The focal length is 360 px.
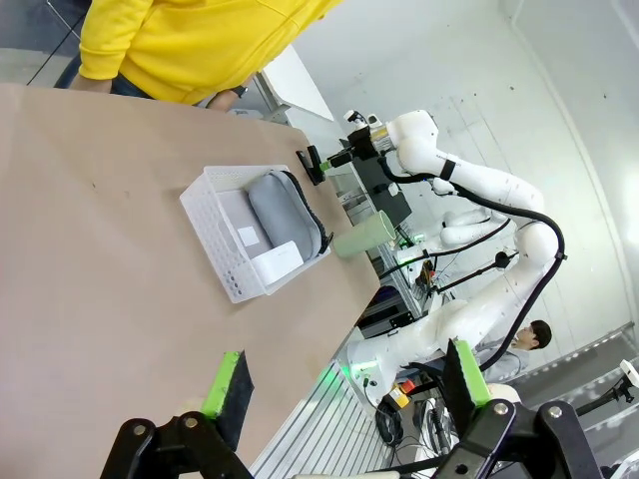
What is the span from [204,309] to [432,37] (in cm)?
292.2

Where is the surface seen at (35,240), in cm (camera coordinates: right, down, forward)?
(-30.9, -0.4, 30.9)

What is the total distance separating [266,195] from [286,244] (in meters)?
0.135

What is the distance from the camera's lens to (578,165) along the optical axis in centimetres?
231.6

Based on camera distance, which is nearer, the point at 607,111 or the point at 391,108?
the point at 607,111

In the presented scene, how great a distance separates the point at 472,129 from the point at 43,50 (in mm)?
2977

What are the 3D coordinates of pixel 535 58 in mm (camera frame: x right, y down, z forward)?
(1717, -1482, 2246)

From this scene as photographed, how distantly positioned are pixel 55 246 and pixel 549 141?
10.025ft

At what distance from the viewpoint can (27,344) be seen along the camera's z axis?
260 millimetres

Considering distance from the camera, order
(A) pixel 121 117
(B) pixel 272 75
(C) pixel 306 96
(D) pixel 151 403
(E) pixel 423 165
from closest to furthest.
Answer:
(D) pixel 151 403 → (A) pixel 121 117 → (E) pixel 423 165 → (B) pixel 272 75 → (C) pixel 306 96

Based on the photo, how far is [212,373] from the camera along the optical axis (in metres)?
0.456

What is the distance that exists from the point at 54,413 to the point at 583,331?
353.8cm

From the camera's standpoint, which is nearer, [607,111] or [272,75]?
[272,75]

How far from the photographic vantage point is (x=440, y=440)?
1.103 m

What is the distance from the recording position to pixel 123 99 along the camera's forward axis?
51.2 centimetres

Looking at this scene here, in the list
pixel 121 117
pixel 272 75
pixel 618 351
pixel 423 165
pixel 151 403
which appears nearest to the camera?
pixel 151 403

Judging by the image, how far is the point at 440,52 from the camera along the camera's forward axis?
254.0 centimetres

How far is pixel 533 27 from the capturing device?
2026 mm

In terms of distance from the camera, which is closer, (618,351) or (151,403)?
(151,403)

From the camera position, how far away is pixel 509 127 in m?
2.492

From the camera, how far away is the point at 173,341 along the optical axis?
1.397ft

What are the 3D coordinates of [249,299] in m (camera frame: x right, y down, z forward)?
(-0.117, 0.092, 0.593)

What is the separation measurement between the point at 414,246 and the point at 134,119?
1983mm
